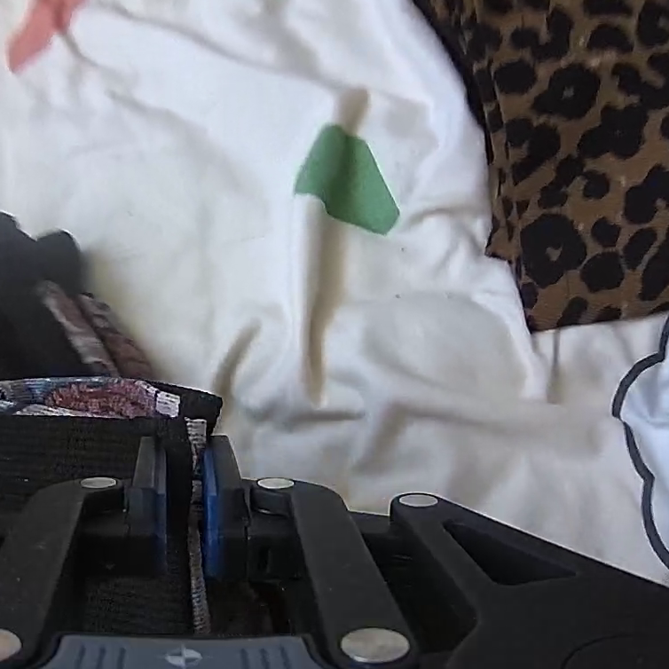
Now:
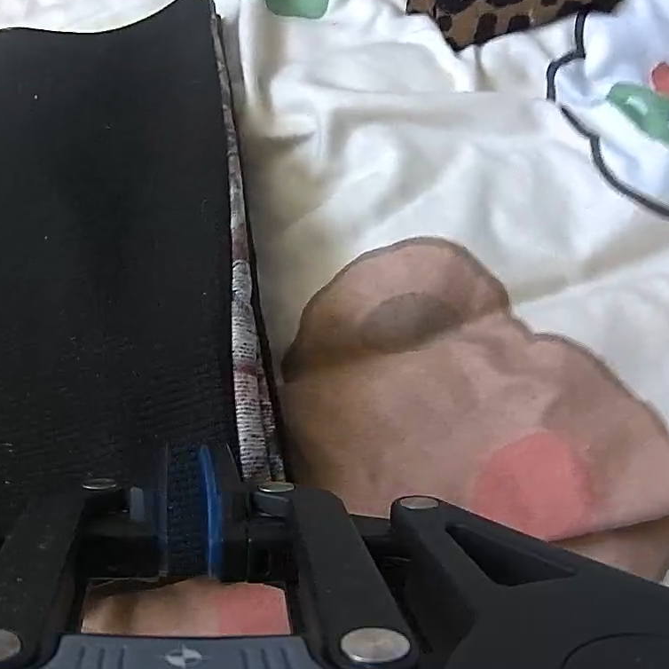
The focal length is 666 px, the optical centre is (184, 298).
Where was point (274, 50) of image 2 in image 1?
[330, 280]
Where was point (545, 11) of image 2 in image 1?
[639, 306]
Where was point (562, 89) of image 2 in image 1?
[631, 400]
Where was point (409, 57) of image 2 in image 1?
[482, 332]
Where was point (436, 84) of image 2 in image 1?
[507, 378]
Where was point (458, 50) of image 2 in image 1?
[536, 332]
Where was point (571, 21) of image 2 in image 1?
[662, 319]
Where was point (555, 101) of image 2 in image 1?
[621, 417]
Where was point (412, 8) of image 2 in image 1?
[492, 250]
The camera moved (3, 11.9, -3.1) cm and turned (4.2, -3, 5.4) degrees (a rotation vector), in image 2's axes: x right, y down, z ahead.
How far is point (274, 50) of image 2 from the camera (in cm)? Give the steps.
In image 1: (330, 280)
Lens distortion: too large to triangulate
Estimated depth ≈ 29.1 cm
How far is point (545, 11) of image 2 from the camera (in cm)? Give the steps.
In image 1: (639, 306)
Lens distortion: too large to triangulate
Estimated depth ≈ 22.5 cm
